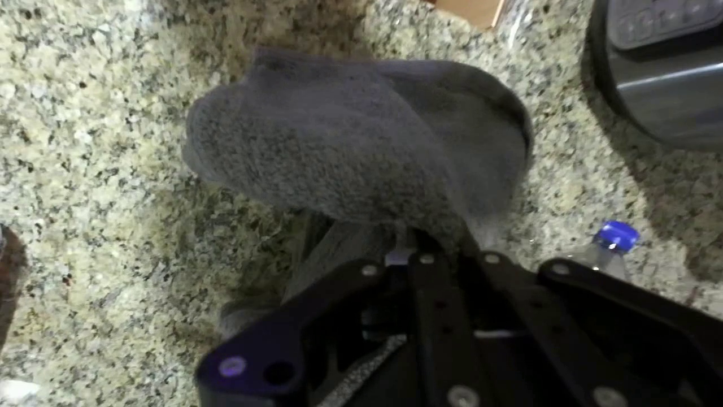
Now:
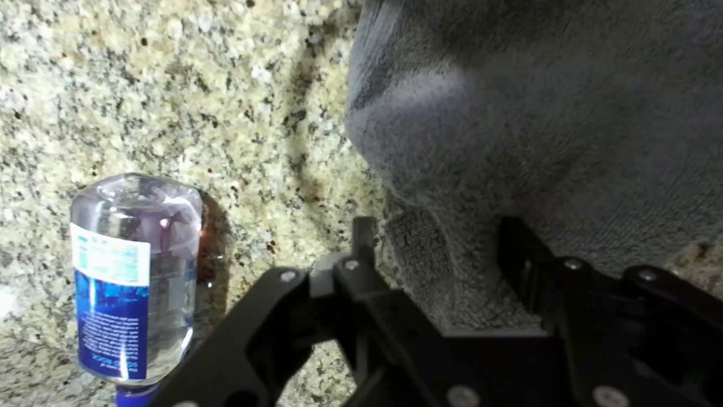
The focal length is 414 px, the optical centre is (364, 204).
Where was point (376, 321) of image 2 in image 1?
on the gripper
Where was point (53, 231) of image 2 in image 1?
out of view
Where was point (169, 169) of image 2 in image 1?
out of view
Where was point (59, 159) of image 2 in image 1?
out of view
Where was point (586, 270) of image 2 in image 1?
on the gripper
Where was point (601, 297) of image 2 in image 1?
on the gripper
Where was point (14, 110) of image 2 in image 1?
out of view
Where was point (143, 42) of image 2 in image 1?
out of view
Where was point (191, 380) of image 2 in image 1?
on the gripper
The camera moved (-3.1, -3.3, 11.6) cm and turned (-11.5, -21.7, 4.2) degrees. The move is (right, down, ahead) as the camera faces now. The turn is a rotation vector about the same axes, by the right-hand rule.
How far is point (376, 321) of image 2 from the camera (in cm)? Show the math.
In image 1: it moves with the camera, so can't triangulate
Depth by eye: about 9.2 cm
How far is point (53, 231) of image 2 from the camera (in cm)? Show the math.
In image 1: out of view, so can't triangulate
Depth by eye: about 31.9 cm
